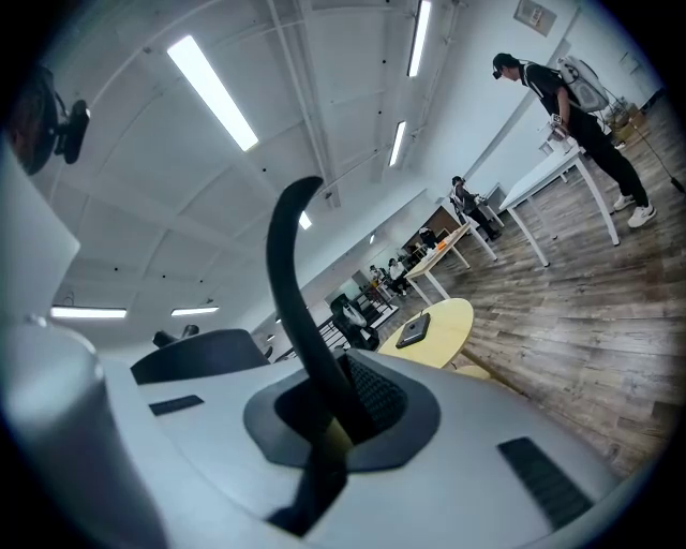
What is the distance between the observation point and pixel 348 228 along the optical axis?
445.4 cm

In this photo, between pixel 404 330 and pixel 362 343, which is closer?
pixel 404 330

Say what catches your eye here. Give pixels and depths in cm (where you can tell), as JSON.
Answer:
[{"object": "table", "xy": [445, 318], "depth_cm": 65.2}, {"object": "handle", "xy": [292, 280]}]

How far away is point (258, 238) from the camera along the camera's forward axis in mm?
3775

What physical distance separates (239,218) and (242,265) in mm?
1598

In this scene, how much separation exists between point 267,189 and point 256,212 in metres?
0.648

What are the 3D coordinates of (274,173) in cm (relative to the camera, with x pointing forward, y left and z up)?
(259.2, 126.7, 179.4)

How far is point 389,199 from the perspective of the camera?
4.464 m

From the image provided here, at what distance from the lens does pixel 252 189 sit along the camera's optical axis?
2.590 metres

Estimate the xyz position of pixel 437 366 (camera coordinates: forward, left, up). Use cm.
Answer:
(42.9, -30.1, -30.7)

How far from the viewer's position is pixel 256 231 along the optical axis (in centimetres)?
353.9

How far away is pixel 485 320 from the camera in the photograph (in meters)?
1.256

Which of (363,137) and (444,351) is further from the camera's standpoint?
(363,137)

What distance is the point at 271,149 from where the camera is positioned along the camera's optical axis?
2144 millimetres

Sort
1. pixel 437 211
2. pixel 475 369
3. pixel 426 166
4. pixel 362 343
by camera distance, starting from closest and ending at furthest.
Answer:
pixel 475 369 < pixel 362 343 < pixel 426 166 < pixel 437 211

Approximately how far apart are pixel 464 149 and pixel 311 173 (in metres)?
3.552

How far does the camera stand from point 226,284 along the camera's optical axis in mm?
4060

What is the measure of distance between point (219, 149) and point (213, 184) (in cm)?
62.4
